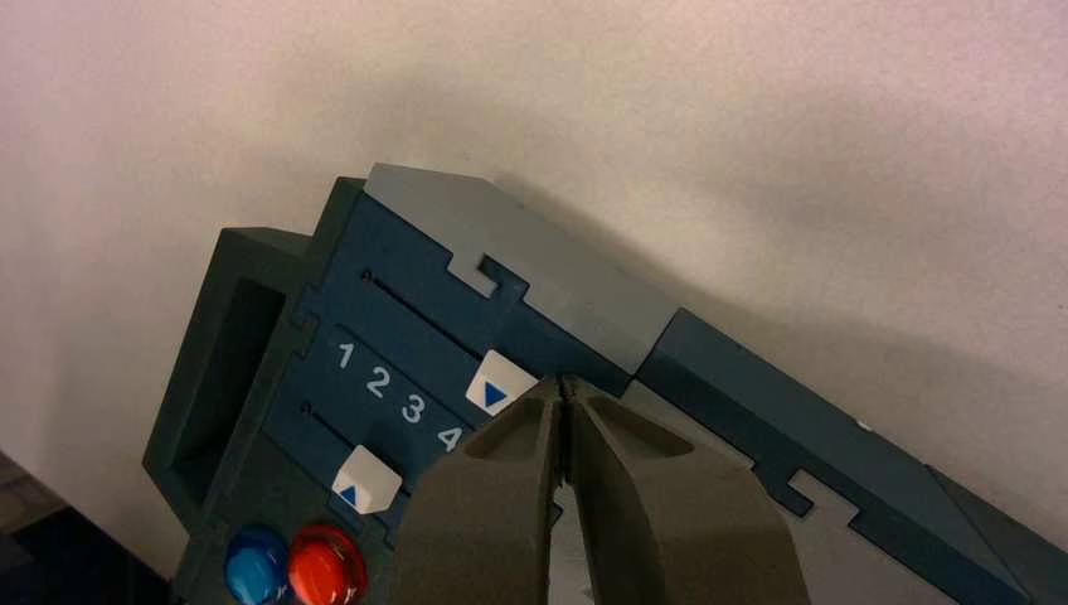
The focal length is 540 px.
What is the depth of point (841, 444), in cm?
15.1
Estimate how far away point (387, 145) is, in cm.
25.9
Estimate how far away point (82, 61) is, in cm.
33.0
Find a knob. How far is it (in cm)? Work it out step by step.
Location: (503, 382)
Edge pixels: (482, 410), (514, 364)
Size in the image = √((514 - 482)² + (410 - 364)²) = 56 px
Actual size ≈ 1.6 cm
Depth = focal length · actual size / size in the image = 540 · 1.6 / 56 = 15.4 cm
